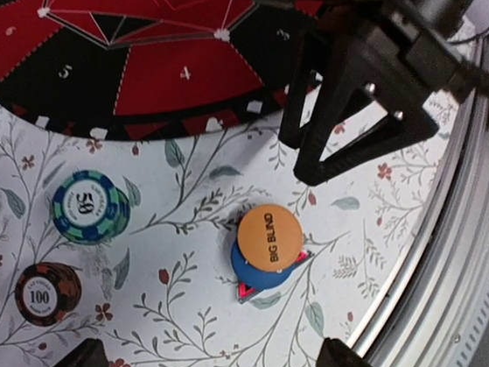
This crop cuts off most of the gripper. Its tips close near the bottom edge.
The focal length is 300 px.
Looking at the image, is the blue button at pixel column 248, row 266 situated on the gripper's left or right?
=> It's right for the blue button at pixel column 248, row 266.
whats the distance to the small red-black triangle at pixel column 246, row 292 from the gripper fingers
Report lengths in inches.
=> Estimated at 5 in.
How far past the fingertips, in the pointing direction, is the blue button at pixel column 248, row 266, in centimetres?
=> It's 10 cm.
